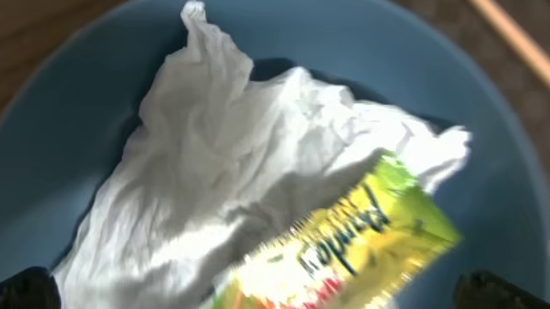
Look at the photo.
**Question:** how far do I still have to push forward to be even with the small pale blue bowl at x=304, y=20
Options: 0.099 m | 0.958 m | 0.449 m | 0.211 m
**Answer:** 0.099 m

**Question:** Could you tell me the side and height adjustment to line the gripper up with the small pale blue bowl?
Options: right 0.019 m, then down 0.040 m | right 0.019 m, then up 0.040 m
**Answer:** right 0.019 m, then up 0.040 m

